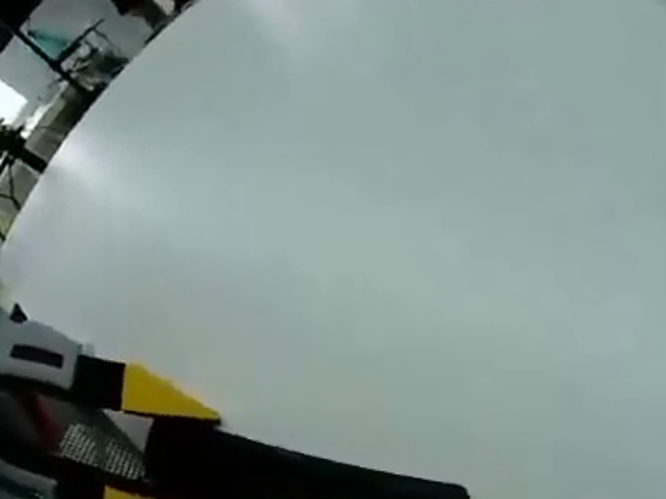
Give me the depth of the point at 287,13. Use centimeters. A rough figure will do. Close to 41 cm.
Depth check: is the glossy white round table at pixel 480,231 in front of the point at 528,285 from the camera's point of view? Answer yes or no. No
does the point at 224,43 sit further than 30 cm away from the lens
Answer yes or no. Yes
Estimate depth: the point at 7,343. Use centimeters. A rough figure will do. It's roughly 10 cm from the lens.
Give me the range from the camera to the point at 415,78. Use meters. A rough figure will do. It's about 0.23 m away.
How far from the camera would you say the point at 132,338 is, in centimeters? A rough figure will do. Around 21 cm.
